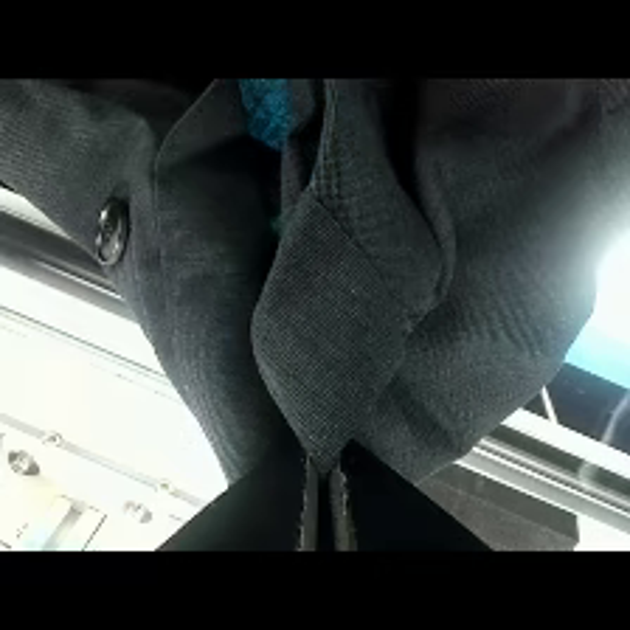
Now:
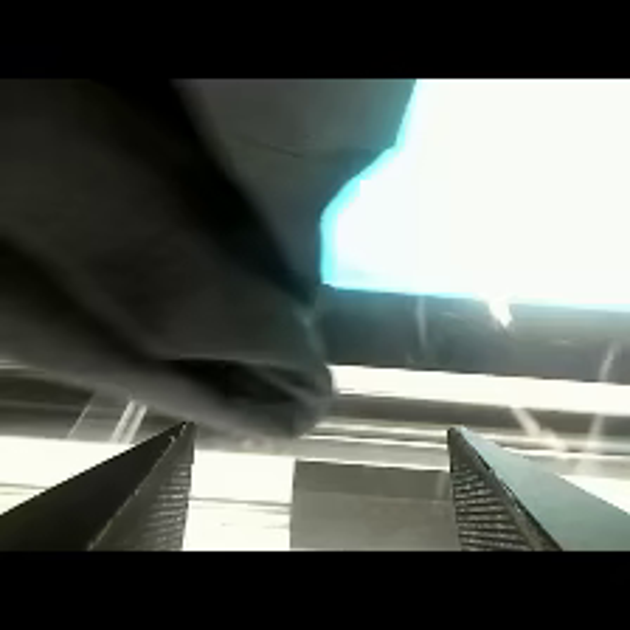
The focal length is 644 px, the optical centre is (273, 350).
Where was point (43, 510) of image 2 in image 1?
on the gripper
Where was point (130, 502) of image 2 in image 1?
on the gripper
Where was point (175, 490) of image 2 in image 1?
on the gripper
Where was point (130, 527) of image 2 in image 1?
on the gripper
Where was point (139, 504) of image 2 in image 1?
on the gripper
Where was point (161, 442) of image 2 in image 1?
on the gripper
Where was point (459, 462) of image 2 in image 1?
on the gripper
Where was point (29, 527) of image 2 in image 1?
on the gripper
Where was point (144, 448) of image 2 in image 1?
on the gripper
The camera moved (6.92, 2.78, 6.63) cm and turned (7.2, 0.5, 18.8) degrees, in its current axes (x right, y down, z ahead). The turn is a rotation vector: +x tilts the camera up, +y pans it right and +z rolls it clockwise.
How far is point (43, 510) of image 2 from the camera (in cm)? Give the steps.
In image 1: it moves with the camera, so can't triangulate
Depth ≈ 11.2 cm
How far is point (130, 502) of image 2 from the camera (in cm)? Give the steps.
In image 1: it moves with the camera, so can't triangulate
Depth ≈ 12.6 cm
